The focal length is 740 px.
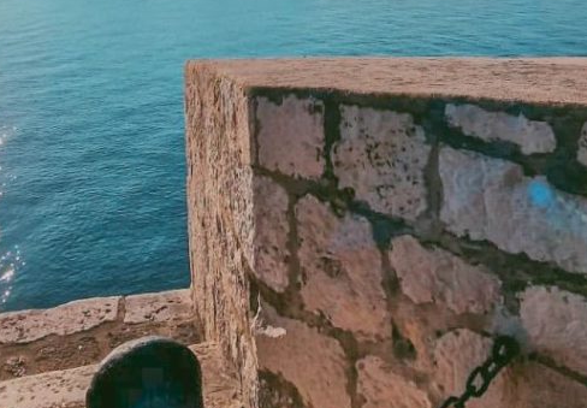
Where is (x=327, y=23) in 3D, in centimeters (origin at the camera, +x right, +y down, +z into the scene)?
(253, -1357, 5484)

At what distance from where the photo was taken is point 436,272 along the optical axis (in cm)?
213

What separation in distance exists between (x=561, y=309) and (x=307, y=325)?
90 centimetres

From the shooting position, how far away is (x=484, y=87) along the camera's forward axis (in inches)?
83.4

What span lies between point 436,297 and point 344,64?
3.79ft

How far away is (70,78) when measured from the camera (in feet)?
145

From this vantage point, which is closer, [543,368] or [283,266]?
[543,368]

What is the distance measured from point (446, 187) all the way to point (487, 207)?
130 mm

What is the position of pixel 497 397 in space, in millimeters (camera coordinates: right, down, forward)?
(553, 526, 2100)

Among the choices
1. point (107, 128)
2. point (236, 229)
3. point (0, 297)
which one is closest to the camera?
point (236, 229)

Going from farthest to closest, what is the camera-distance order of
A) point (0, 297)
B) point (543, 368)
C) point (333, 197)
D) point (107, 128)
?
point (107, 128)
point (0, 297)
point (333, 197)
point (543, 368)

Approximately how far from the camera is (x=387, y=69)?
2710 mm

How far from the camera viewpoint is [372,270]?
229cm

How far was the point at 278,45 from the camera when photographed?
48289mm

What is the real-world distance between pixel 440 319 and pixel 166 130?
32849 millimetres

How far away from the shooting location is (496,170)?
1.92m

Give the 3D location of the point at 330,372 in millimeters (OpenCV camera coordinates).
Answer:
(118, 561, 2522)

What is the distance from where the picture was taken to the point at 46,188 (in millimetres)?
29227

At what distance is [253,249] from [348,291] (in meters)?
0.42

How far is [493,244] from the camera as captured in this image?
1.98 m

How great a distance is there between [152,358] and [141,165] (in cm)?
2927

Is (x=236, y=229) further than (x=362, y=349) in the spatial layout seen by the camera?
Yes

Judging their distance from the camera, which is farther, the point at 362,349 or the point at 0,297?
the point at 0,297
